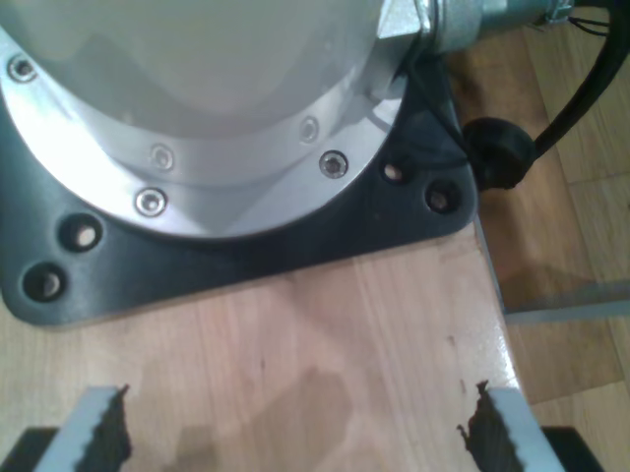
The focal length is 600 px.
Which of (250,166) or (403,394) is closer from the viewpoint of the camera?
(250,166)

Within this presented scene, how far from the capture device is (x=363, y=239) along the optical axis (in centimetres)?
19.4

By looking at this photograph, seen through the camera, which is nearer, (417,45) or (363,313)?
(417,45)

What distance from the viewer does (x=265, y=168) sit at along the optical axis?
12.8 cm

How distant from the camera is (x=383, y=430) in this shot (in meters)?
0.19

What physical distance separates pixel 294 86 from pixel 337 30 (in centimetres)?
1.3

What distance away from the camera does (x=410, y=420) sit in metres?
0.19

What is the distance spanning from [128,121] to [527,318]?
0.63 meters

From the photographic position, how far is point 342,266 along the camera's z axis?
196 mm

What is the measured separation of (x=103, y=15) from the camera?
0.222ft

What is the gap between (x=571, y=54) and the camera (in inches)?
41.41

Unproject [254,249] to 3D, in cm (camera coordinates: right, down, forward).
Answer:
(-1.7, 0.2, 16.8)

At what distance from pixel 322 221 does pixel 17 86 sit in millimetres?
87

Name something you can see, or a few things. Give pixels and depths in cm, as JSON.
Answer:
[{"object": "tabletop", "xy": [325, 334], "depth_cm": 19.2}, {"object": "black plate", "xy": [296, 246], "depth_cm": 16.9}]

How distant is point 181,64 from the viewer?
0.08 m

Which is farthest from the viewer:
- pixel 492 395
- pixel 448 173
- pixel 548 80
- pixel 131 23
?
pixel 548 80

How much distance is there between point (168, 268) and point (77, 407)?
0.202ft

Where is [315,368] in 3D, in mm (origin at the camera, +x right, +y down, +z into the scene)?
(0, 40, 190)
